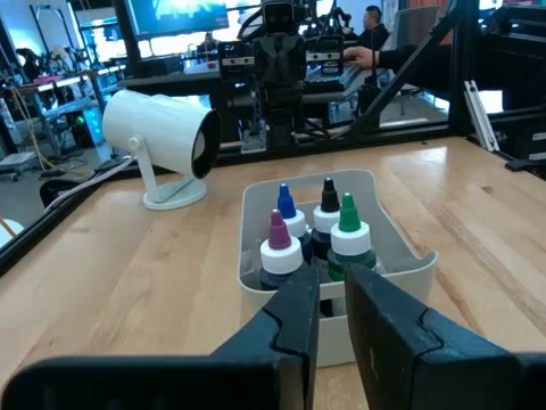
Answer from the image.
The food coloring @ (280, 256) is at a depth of 24.3 cm.
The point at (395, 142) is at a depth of 75.8 cm.
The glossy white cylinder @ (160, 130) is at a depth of 54.2 cm.
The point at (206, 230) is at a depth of 51.4 cm.
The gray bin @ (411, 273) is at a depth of 24.3 cm.
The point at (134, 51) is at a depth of 121.8 cm.
